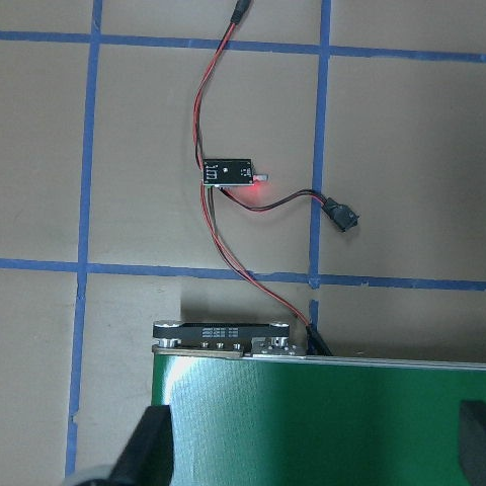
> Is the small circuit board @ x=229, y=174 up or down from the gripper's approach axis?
Up.
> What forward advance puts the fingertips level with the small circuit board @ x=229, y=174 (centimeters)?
32.4 cm.
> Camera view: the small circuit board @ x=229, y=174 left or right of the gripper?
Left.
